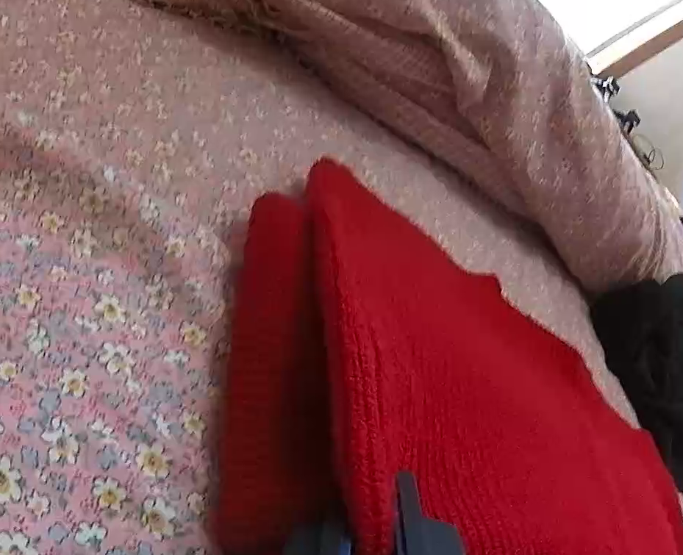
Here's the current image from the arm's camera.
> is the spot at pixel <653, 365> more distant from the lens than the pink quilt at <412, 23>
Yes.
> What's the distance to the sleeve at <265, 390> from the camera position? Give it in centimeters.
Maybe 14.0 cm.
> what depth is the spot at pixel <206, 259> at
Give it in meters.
Approximately 0.177 m.
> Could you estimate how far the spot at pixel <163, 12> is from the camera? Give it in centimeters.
Roughly 27.2 cm from the viewpoint.
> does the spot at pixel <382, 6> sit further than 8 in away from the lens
Yes.
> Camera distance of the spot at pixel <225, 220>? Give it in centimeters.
Roughly 20.4 cm.
